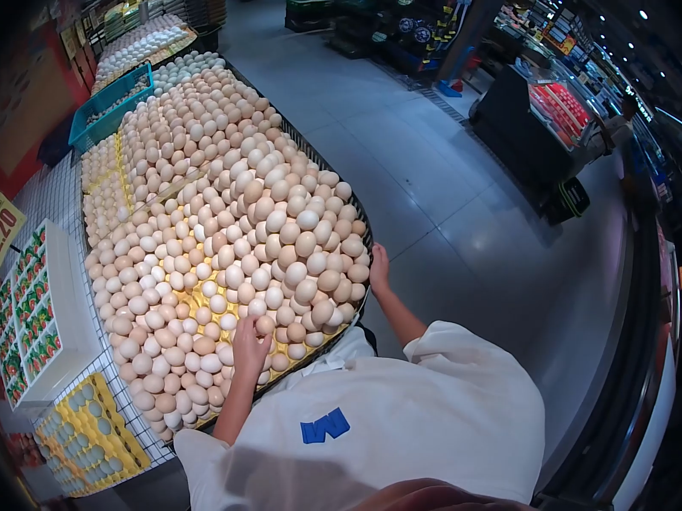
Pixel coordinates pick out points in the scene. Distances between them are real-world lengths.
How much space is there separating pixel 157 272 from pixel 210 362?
28.7cm

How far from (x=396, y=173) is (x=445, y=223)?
508 mm

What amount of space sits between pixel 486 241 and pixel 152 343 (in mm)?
2228

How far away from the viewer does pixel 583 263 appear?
1581 mm

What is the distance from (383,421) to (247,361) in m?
0.318

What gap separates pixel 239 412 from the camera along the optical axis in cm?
38.2

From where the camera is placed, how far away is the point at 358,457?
17.9 centimetres

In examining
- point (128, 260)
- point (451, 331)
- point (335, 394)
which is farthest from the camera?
point (128, 260)

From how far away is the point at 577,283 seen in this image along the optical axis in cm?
158.0

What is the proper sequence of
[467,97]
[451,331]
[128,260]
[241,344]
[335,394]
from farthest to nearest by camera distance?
[467,97] → [128,260] → [241,344] → [451,331] → [335,394]

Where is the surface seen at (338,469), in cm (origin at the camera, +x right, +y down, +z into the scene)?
(-0.4, 18.7, 17.1)

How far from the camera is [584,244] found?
1.624 m

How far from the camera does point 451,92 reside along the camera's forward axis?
2.412 meters

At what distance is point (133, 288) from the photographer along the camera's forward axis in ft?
1.585

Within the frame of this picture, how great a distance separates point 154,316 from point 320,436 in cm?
48.1

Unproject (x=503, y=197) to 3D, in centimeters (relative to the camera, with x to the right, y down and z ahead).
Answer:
(145.2, -53.2, 197.8)

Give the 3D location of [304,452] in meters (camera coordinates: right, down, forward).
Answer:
(-0.038, 0.195, 0.204)

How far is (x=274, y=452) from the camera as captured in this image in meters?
0.210

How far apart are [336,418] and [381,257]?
410mm

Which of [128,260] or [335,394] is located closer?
[335,394]

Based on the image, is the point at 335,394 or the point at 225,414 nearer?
the point at 335,394

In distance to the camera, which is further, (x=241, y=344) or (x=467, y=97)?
(x=467, y=97)

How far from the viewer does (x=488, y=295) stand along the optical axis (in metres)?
1.927
